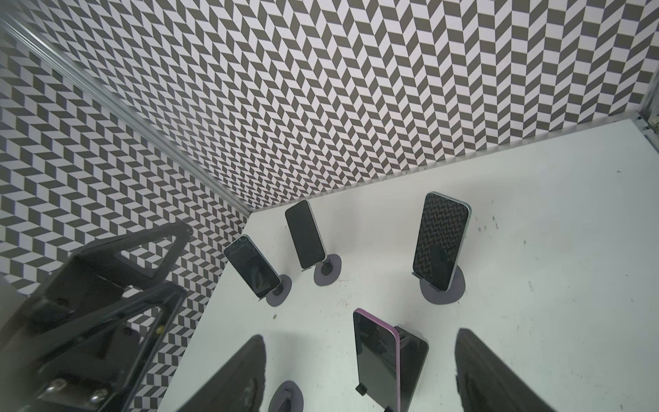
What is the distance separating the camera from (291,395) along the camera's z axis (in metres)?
0.459

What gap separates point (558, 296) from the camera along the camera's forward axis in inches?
13.70

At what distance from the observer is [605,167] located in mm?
414

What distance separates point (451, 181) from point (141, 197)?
89.6 cm

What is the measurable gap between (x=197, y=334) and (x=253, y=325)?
0.796 feet

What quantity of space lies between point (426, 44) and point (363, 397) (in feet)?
2.027

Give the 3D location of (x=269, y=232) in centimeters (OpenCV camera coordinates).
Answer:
(-29.8, 5.2, 81.7)

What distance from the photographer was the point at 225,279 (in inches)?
31.02

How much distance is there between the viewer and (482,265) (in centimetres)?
42.5

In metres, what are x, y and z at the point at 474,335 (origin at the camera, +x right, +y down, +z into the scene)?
(0.044, 0.040, 0.084)

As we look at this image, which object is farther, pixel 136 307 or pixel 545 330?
pixel 545 330

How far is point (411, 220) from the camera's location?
0.554 metres

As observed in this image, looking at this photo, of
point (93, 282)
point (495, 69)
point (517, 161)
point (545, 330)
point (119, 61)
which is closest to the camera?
point (93, 282)

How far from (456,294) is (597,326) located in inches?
7.17

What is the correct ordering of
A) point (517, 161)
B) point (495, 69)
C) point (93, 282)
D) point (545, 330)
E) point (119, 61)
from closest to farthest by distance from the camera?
1. point (93, 282)
2. point (545, 330)
3. point (495, 69)
4. point (517, 161)
5. point (119, 61)

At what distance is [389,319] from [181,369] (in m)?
0.641

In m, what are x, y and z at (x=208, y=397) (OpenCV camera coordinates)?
(-0.040, 0.046, 0.061)

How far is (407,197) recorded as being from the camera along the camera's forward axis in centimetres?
59.9

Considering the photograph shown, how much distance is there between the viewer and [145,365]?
0.490 ft

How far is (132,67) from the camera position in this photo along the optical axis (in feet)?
1.818

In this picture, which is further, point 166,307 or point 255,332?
point 255,332

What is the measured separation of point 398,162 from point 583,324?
1.593 ft

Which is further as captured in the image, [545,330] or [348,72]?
[348,72]
